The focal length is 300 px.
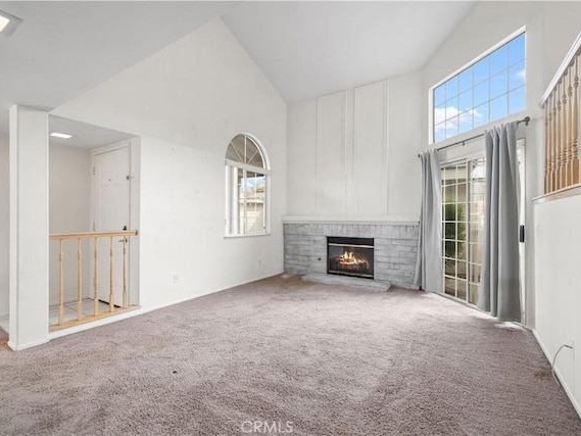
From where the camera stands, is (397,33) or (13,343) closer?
(13,343)

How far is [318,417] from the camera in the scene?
1.73 metres

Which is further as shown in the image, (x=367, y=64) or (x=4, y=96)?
(x=367, y=64)

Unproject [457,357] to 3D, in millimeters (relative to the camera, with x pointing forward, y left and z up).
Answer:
(2475, -1364, -1139)

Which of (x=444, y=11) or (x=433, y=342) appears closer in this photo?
(x=433, y=342)

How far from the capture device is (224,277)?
188 inches

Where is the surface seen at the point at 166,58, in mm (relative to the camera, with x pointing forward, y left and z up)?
(3839, 1564, 2015)

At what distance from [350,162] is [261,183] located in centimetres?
169

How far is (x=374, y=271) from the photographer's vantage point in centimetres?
526

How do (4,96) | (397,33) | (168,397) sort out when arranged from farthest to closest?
(397,33) > (4,96) > (168,397)

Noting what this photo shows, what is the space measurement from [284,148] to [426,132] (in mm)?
2720

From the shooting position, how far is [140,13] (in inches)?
56.0

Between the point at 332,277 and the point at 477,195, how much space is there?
264 cm

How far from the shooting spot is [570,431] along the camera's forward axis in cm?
163

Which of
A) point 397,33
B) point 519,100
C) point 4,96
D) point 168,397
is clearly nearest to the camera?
point 168,397

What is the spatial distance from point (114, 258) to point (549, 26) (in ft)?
17.6

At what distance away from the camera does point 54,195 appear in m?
4.02

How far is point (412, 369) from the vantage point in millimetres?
2287

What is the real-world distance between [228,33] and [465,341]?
5.34 metres

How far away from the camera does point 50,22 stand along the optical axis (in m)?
1.45

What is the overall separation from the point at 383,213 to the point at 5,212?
530 cm

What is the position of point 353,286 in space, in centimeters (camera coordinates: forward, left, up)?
(501, -104, -113)

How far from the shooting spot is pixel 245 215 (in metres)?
5.33
